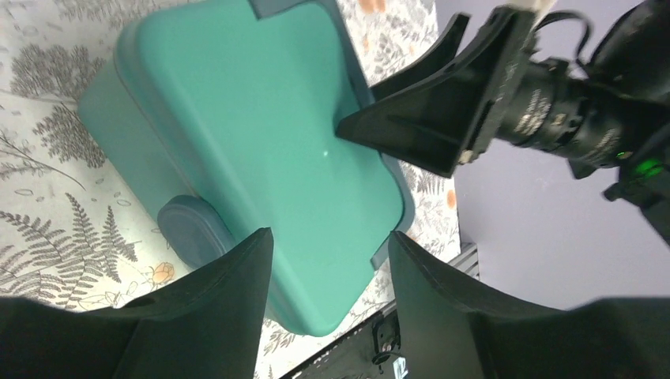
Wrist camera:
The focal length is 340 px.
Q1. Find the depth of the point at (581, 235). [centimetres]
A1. Its depth is about 65.2 cm.

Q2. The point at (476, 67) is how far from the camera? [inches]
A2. 7.5 in from the camera.

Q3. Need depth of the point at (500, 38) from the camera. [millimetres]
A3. I'd say 184 mm.

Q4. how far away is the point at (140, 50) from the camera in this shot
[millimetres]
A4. 145 mm or so.

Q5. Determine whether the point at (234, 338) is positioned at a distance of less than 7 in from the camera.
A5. yep

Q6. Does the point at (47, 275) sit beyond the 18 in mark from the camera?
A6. nope

